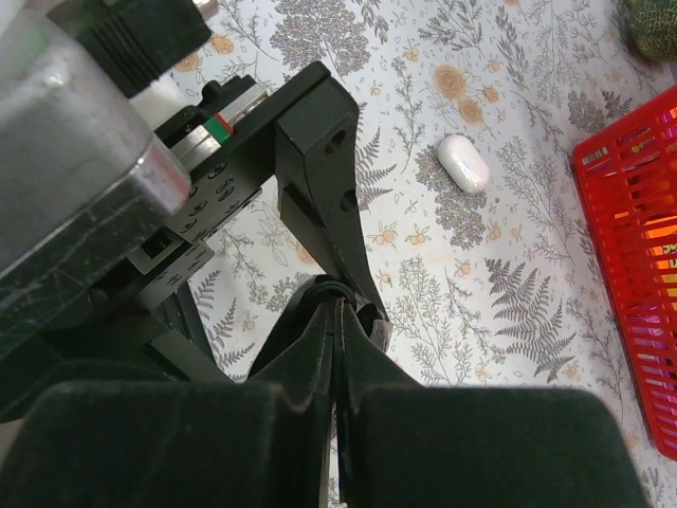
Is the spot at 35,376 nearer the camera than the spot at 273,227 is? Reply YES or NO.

YES

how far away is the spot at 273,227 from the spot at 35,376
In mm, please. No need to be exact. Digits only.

304

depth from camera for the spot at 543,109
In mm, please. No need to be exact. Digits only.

505

